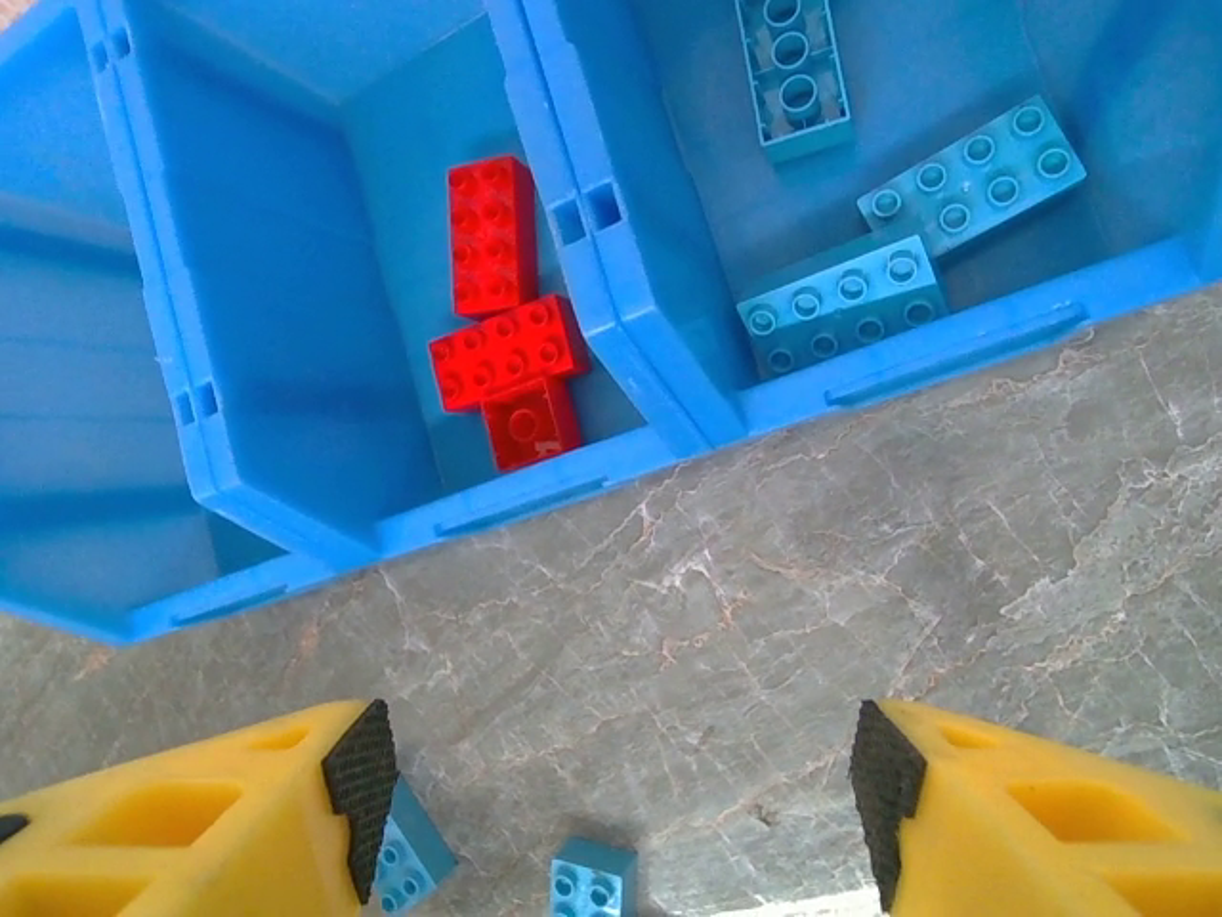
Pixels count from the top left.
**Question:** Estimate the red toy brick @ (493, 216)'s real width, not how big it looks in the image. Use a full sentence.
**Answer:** Width-wise, the red toy brick @ (493, 216) comes in at 0.037 meters.

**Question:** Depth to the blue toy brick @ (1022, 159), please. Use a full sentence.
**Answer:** Seen from the camera, the blue toy brick @ (1022, 159) lies at a depth of 0.242 meters.

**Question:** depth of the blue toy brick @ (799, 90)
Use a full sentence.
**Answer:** The distance between the camera and the blue toy brick @ (799, 90) comes out to 0.274 meters.

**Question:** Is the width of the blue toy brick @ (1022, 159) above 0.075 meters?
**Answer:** no

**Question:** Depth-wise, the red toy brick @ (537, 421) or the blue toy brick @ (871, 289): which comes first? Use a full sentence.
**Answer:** Out of the red toy brick @ (537, 421) and the blue toy brick @ (871, 289), closest to the camera is the blue toy brick.

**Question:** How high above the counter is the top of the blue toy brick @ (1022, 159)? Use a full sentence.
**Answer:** The top of the blue toy brick @ (1022, 159) is 0.026 meters above the counter.

